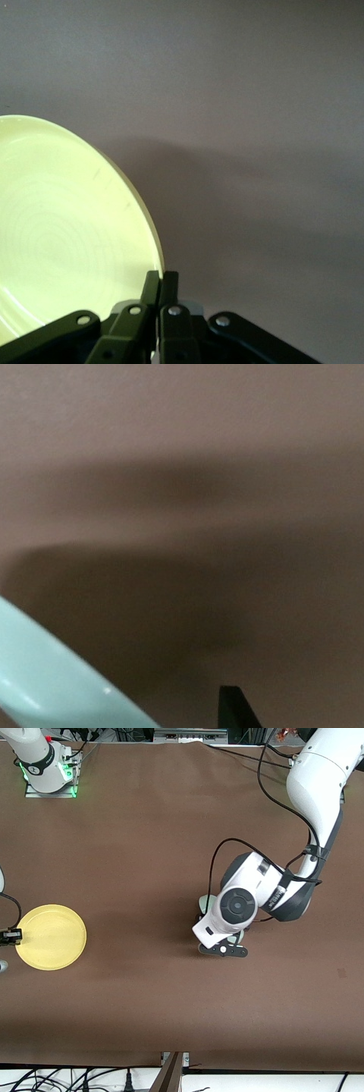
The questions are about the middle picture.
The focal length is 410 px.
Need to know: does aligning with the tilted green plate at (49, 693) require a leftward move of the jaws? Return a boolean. true
